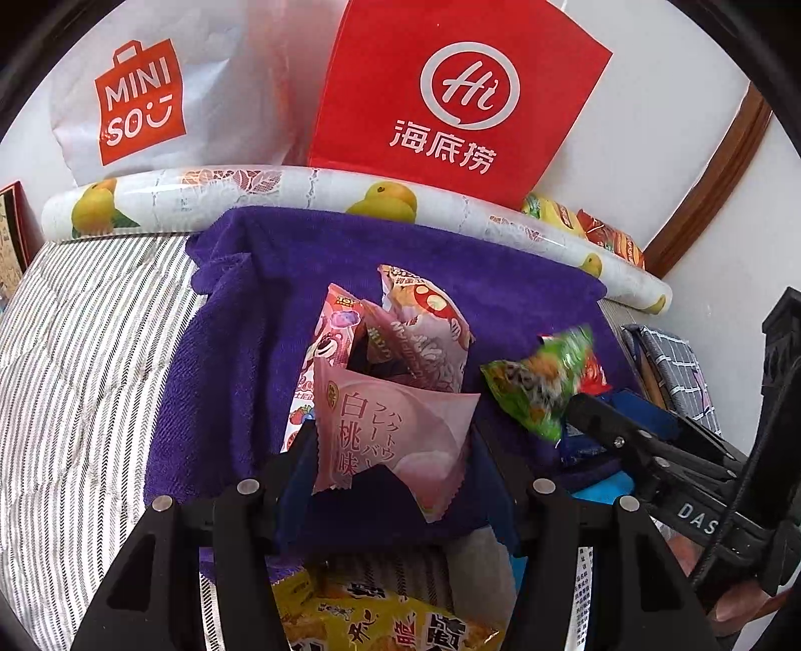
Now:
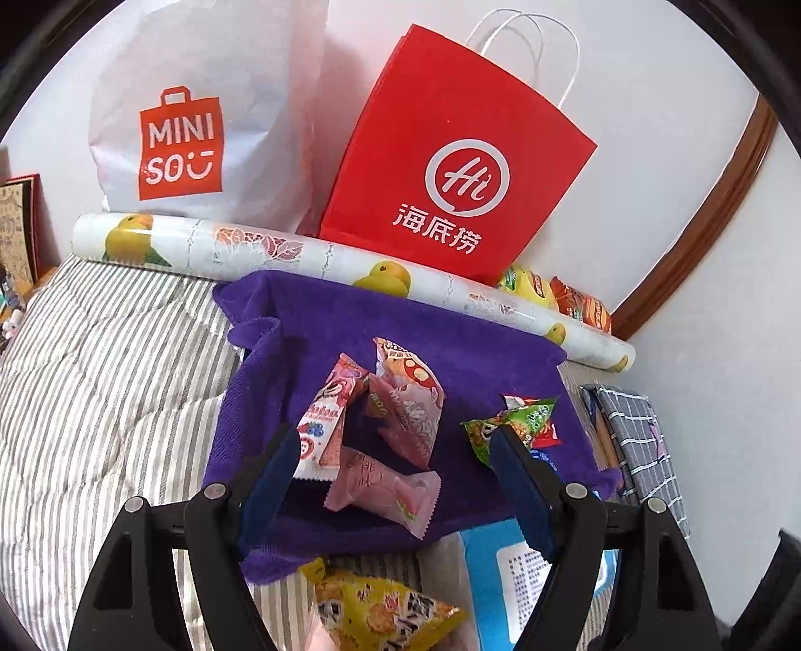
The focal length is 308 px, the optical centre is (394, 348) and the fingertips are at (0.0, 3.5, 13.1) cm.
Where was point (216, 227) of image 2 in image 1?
[182, 172]
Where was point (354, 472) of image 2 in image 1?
[349, 440]
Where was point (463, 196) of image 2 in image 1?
[469, 105]
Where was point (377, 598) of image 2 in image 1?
[383, 629]
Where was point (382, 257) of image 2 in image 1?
[379, 178]
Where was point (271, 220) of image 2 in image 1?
[248, 159]
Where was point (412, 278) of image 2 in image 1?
[418, 200]
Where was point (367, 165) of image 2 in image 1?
[350, 81]
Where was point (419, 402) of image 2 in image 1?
[433, 338]
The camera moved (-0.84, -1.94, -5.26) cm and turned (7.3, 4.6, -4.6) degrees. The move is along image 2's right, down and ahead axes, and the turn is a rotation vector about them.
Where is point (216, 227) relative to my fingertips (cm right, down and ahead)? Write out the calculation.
Same point in image 1: (182, 172)
Lens distortion: too large to triangulate
Estimated depth ≈ 21.5 cm
Right of the camera ≈ -15.1 cm
Down from the camera ≈ -10.2 cm
Offset = (right, down, depth) − fingertips = (-15.1, -10.2, 21.5) − (0.0, 3.5, 13.1) = (-15.1, -13.7, 8.4) cm
Between the fingers? no
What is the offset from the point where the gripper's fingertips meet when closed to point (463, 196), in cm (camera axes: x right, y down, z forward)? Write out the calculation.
Same point in image 1: (469, 105)
Lens distortion: too large to triangulate
Estimated depth ≈ 27.3 cm
Right of the camera ≈ 6.9 cm
Down from the camera ≈ -15.1 cm
Offset = (right, down, depth) − fingertips = (6.9, -15.1, 27.3) − (0.0, 3.5, 13.1) = (6.9, -18.6, 14.2) cm
Between the fingers? no
